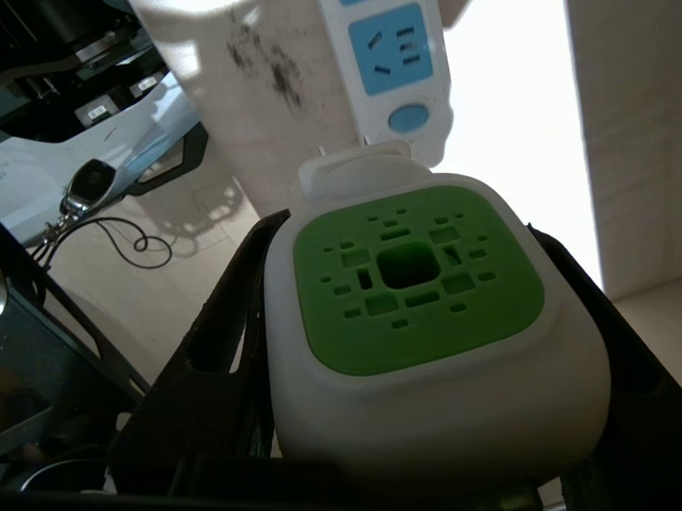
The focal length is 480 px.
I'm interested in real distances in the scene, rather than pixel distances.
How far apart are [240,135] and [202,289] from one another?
1060 mm

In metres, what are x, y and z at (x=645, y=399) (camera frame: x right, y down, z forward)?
(0.049, 0.023, 0.074)

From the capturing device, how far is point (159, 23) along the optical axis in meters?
0.246

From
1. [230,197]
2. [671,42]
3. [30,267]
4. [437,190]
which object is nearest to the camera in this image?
[437,190]

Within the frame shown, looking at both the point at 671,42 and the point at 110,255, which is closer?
the point at 671,42

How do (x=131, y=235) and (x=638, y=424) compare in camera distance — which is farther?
(x=131, y=235)

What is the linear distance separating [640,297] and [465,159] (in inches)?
8.56

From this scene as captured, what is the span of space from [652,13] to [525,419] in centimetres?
27.5

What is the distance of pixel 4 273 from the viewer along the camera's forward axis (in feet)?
1.045

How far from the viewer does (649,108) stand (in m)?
0.274

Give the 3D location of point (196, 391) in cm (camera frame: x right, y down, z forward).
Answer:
(-2.4, 2.2, 8.1)

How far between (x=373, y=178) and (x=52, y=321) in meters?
0.305

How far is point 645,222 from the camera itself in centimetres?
32.0

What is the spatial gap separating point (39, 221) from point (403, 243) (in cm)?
95.0

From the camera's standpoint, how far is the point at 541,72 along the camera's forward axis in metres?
0.260

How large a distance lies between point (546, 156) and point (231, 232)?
3.258ft

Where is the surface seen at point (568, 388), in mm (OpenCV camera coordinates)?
(33, 20, 68)

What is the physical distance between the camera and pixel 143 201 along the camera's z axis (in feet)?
3.732

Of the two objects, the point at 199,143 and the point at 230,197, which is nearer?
the point at 199,143

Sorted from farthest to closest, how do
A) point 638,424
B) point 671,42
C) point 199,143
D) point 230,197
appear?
point 230,197
point 199,143
point 671,42
point 638,424

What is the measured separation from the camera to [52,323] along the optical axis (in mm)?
331

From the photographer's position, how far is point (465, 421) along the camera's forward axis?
0.067 metres

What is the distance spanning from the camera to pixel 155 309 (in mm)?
1307
